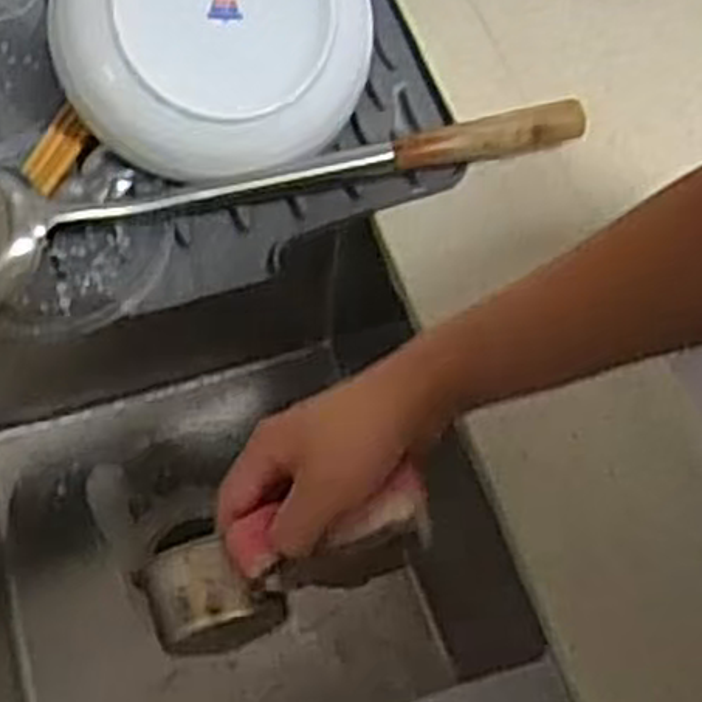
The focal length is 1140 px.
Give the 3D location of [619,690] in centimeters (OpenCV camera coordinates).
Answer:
(12.5, 16.0, 56.3)

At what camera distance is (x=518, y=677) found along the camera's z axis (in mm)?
590

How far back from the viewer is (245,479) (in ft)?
1.709

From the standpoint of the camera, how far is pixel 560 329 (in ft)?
1.676

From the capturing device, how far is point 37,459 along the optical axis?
830 millimetres

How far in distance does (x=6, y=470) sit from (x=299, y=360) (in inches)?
9.12

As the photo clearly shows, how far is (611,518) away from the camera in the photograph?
0.597 m

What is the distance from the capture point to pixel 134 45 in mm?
627

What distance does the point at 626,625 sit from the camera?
57.7 cm

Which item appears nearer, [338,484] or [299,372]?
[338,484]

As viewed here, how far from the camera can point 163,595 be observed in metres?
0.535

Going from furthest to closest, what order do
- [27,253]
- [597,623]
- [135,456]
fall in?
[135,456], [27,253], [597,623]

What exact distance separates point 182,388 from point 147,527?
108 mm

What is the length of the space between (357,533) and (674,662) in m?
0.175

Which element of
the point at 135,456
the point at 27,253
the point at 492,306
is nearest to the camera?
the point at 492,306

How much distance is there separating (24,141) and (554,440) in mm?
363

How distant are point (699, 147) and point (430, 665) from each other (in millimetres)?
377

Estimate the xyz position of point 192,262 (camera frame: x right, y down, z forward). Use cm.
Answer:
(-9.4, -5.3, 67.5)

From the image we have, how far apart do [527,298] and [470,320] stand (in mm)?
27

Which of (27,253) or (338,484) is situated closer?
(338,484)

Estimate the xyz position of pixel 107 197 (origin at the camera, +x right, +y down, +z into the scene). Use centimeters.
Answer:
(-14.6, -9.2, 67.3)

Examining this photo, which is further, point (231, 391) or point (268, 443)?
point (231, 391)

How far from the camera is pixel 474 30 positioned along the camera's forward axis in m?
0.765
